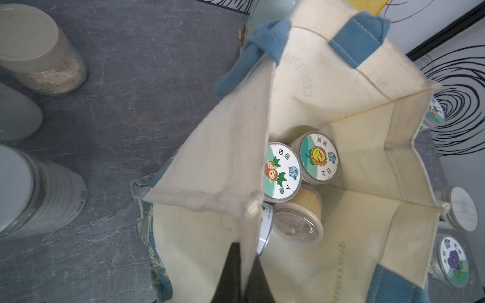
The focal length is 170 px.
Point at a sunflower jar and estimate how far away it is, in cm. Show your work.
Pixel: (314, 147)
Endpoints: (308, 133), (325, 182)
Apparent span = sqrt((325 - 308)^2 + (182 - 133)^2) = 52 px
Actual span ≈ 7.9 cm
Distance from the camera = focal length * actual span / apparent span = 170 * 7.9 / 52 = 25.8 cm
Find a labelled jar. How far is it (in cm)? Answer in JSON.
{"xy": [43, 191], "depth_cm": 16.8}
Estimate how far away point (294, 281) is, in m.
0.236
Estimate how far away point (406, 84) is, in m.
0.174
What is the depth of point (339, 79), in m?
0.194
